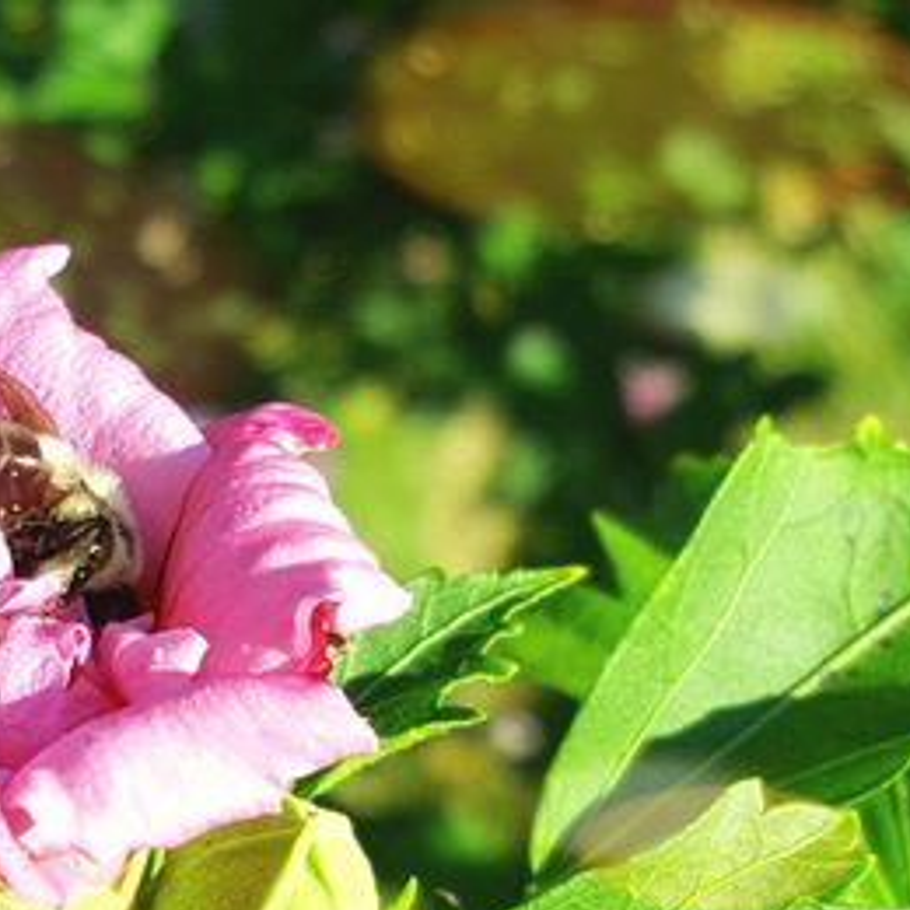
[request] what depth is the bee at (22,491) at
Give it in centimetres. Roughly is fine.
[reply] about 31 centimetres
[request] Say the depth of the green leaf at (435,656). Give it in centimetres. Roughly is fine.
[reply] about 33 centimetres
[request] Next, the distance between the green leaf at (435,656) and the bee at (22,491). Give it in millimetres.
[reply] about 39 millimetres
